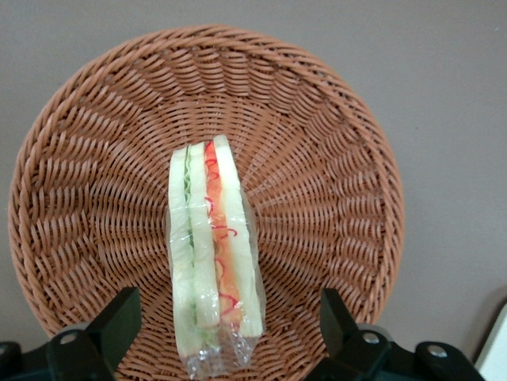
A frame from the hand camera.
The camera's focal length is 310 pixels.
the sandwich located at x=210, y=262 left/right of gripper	left
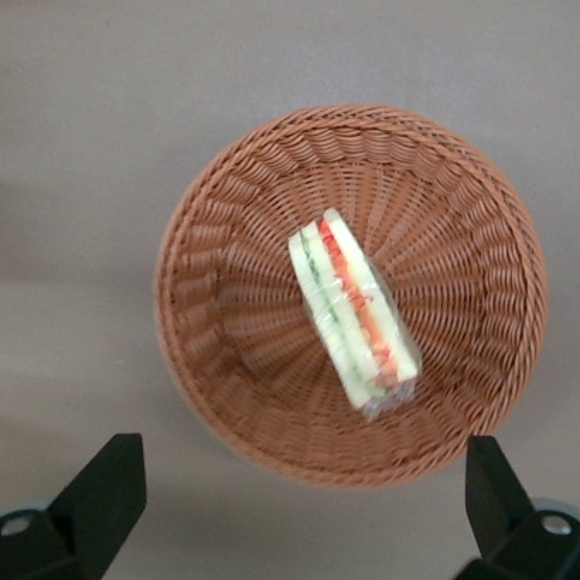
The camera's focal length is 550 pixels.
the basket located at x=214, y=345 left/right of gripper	left
